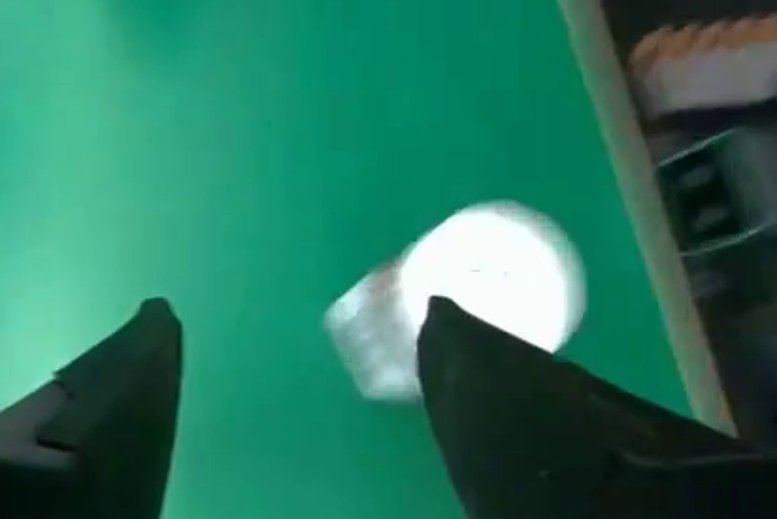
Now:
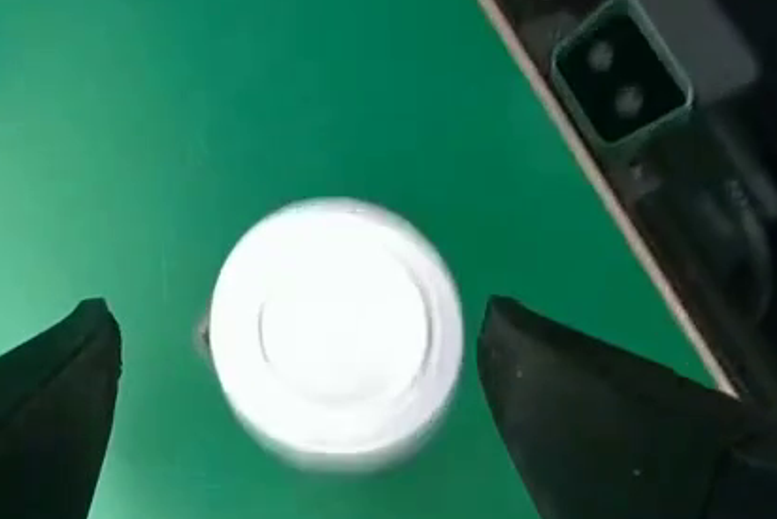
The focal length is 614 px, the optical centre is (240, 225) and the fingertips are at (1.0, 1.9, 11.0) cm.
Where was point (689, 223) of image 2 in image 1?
[740, 329]
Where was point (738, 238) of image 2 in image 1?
out of view
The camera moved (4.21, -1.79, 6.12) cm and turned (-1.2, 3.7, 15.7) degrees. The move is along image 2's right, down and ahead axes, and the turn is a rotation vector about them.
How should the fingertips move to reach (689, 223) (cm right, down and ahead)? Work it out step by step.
Match in image 1: (740, 329)
Lens distortion: small, but the shift is too small to rely on once the turn is undone
Depth ≈ 22.3 cm
Right of the camera ≈ 16.5 cm
Down from the camera ≈ -0.1 cm
Offset = (right, down, depth) - fingertips = (16.5, -0.1, 22.3) - (1.0, 1.9, 11.0) = (15.5, -2.0, 11.3) cm
Would the fingertips close on that exact spot? no
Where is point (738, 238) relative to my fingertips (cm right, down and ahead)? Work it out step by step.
Match in image 1: out of view, so can't triangulate
Depth ≈ 22.1 cm
Right of the camera ≈ 18.2 cm
Down from the camera ≈ 0.5 cm
Offset = (right, down, depth) - fingertips = (18.2, 0.5, 22.1) - (1.0, 1.9, 11.0) = (17.2, -1.4, 11.1) cm
Would the fingertips close on that exact spot? no
